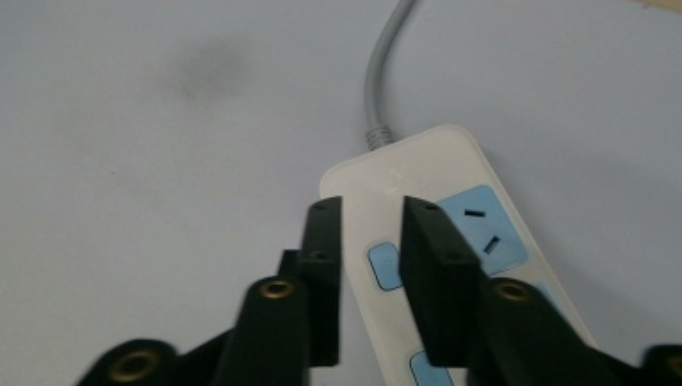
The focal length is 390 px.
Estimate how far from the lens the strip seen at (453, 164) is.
16.1 cm

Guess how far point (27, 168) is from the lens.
23.5 cm

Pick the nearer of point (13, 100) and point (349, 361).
point (349, 361)

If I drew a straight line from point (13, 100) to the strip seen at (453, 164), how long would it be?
29.7 cm

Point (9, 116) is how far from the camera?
25.7 cm

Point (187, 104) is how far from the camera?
23.4 cm

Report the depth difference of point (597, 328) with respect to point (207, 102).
-7.7 cm

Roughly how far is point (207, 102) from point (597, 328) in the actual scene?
22.6 cm

